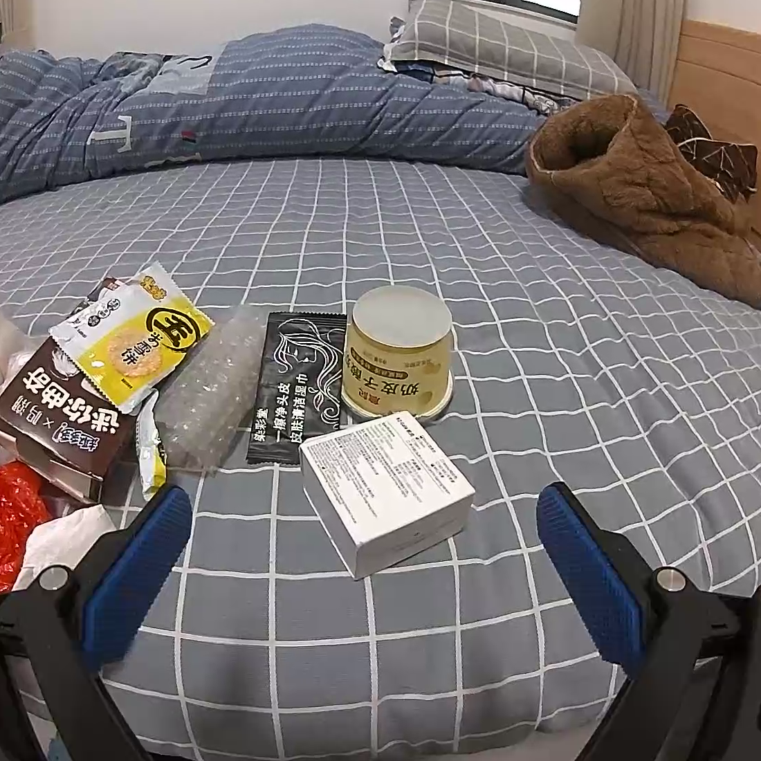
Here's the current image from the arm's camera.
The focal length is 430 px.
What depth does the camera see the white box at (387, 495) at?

Roughly 20.2 cm.

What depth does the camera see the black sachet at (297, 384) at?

Roughly 29.3 cm.

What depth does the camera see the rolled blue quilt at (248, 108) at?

Roughly 72.0 cm.

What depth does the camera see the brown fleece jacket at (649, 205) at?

Roughly 49.3 cm.

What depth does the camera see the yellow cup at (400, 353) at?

Roughly 25.5 cm.

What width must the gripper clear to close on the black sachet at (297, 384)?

Roughly 5.9 cm.

